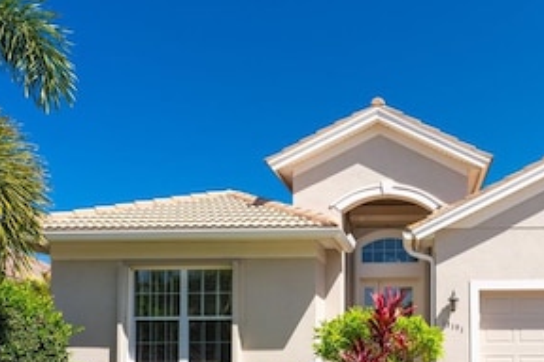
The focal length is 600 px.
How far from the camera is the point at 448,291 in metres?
11.5

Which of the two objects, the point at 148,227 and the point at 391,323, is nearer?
the point at 391,323

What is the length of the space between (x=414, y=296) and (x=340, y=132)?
462 centimetres

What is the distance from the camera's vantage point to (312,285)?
12.5 meters

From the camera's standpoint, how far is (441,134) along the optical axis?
14327 mm

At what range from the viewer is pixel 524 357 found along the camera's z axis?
435 inches

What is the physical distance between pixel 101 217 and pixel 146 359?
126 inches

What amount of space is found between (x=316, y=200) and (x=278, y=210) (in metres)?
1.63

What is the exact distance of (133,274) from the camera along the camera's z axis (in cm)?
1349

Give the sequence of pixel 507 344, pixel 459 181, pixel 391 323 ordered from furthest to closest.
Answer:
pixel 459 181 → pixel 507 344 → pixel 391 323

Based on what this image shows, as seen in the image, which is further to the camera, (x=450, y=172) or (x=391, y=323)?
(x=450, y=172)

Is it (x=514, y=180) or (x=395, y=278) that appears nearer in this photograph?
(x=514, y=180)

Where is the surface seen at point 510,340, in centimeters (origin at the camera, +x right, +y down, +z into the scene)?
(481, 321, 1116)

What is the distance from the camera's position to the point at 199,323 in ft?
42.9

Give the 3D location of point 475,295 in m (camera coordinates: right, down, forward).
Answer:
(4.05, 2.27, 11.32)

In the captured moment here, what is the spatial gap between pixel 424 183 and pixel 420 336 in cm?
670

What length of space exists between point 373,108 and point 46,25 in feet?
26.6

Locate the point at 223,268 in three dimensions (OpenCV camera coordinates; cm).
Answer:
(-97, 190, 1310)

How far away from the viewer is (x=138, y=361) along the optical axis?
13.2 m

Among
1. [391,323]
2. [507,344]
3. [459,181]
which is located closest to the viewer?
[391,323]

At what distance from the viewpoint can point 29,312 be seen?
10.0m

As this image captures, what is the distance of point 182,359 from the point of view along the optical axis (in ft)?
42.5

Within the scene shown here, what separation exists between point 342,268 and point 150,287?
4.22 metres
